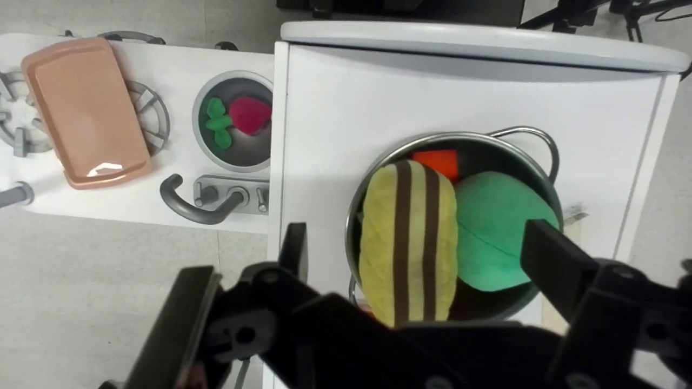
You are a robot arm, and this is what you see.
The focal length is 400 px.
the green plush toy at x=498, y=232 camera depth: 7.8 inches.
the spot at pixel x=239, y=249 z distance from camera: 47.8 inches.
range the spot at pixel x=287, y=138 to the green plush toy at x=498, y=232: 5.9 inches.
